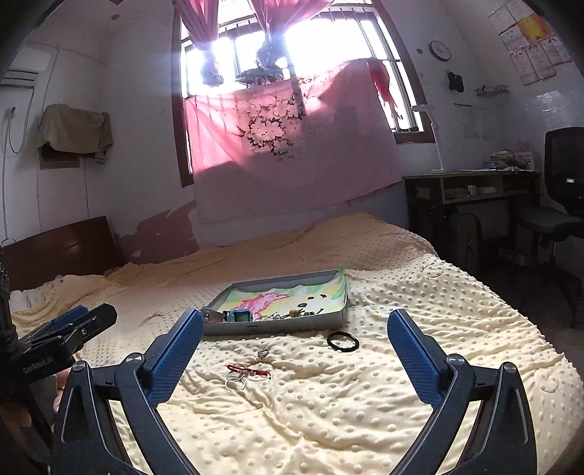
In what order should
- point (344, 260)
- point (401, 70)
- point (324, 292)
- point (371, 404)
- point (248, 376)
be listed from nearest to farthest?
point (371, 404), point (248, 376), point (324, 292), point (344, 260), point (401, 70)

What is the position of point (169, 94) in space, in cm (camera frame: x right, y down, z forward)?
(-90.5, -108.0, 125.2)

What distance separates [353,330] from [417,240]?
1.595 feet

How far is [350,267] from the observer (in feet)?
2.396

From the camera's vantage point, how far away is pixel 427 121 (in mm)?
1165

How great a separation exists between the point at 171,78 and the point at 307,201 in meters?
1.422

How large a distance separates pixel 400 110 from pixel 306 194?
2.990ft

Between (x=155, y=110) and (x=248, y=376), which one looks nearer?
(x=248, y=376)

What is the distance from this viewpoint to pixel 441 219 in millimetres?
939

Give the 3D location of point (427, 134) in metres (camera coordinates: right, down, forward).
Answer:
(0.894, -0.691, 1.190)

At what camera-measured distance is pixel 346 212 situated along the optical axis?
1.325m

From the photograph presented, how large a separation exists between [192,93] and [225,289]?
1.480m

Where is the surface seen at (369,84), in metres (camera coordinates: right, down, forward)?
(0.497, -0.995, 1.159)

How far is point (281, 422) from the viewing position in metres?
0.208

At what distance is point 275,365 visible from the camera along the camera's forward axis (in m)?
0.316

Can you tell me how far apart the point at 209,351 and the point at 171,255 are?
137.0 centimetres

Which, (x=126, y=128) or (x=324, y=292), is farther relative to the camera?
(x=126, y=128)

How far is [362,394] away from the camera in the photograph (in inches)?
8.59

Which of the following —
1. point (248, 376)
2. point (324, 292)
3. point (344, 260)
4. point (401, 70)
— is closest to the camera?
point (248, 376)

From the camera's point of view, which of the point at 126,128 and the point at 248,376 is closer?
the point at 248,376

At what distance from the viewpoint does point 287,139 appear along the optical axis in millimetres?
1282

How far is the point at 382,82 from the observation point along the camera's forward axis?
45.86 inches

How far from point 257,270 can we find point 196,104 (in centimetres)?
124.6
